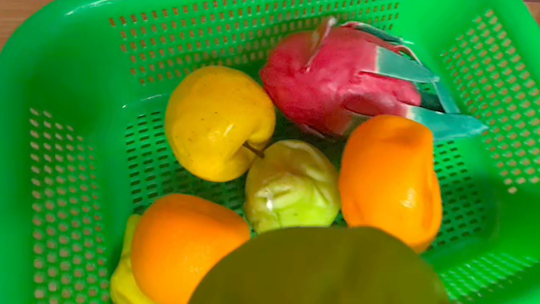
Someone told to hand over the right one of the dragon fruit at (346, 74) and the yellow fruit at (220, 115), as seen in this photo, gives the dragon fruit at (346, 74). Was that wrong?
no
After a quarter turn clockwise of the image, which of the dragon fruit at (346, 74) or the green fruit at (290, 179) lies closer to the right edge?
the dragon fruit
If this image were shown on a transparent display and viewed from its front, is the dragon fruit at (346, 74) to the left or right of the yellow fruit at (220, 115)?
right
To slip past the green basket at (530, 245) without contact, should the gripper travel along the right or left part of the frame?
left
